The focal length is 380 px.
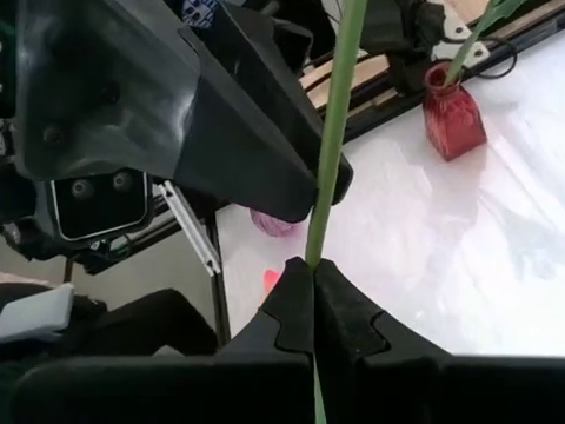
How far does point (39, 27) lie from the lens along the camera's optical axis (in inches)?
3.35

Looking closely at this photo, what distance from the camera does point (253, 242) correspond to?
554mm

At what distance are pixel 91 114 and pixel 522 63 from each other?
1.762 feet

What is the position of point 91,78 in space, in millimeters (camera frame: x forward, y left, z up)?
(91, 47, 33)

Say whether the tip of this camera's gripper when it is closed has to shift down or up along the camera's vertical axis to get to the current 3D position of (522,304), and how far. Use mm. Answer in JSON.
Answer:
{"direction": "down", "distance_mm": 68}

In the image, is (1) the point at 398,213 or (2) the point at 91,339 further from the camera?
(2) the point at 91,339

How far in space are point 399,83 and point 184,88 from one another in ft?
1.573

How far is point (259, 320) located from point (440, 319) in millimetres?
370

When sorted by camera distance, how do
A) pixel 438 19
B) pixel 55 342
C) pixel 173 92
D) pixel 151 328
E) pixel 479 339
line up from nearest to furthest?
pixel 173 92, pixel 479 339, pixel 438 19, pixel 55 342, pixel 151 328

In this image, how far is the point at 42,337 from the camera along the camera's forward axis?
0.874m

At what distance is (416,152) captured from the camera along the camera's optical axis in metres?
0.490

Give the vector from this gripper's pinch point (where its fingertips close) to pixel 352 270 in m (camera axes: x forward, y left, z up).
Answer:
(0.350, -0.076, -0.051)

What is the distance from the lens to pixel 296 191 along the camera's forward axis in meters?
0.095

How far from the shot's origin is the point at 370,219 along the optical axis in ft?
1.571

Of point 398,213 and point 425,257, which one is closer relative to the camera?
point 425,257

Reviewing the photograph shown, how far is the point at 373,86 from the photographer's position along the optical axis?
21.57 inches

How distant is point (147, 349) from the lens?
1002 millimetres

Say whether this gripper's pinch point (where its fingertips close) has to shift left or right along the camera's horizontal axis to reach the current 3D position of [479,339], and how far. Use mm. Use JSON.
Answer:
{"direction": "right", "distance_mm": 180}

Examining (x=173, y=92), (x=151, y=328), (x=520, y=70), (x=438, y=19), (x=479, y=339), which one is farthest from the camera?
(x=151, y=328)

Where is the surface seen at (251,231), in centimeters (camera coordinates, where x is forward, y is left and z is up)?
(56.5, 4.6, -2.9)

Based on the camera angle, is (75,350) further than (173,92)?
Yes

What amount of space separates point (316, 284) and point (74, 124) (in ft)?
0.240

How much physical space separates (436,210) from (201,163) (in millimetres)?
399

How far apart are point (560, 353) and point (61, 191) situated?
39.8 cm

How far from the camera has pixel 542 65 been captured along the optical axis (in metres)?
0.459

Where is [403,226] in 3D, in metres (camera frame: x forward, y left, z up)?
(0.453, -0.143, -0.018)

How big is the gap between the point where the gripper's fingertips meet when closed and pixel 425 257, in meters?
0.350
